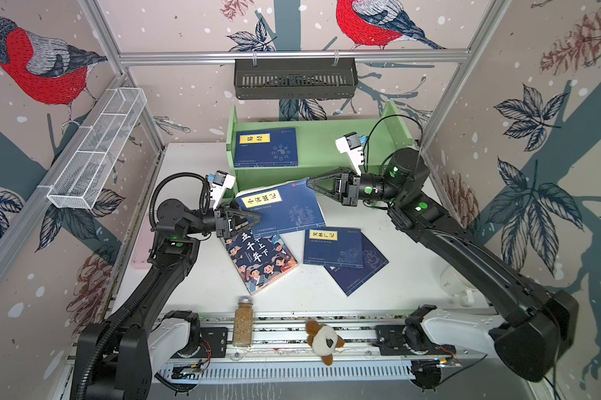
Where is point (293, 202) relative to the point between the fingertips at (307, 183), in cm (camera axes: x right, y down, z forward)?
-2.9, 4.4, 1.8
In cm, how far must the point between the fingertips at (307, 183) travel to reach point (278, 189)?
6.7
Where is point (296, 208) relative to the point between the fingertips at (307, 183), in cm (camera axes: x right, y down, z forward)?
-2.2, 5.9, 2.7
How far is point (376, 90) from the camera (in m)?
1.078
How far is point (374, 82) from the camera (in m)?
1.044
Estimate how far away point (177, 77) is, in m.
1.020
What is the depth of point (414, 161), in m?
0.514
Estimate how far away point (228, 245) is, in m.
0.902
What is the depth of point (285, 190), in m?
0.620
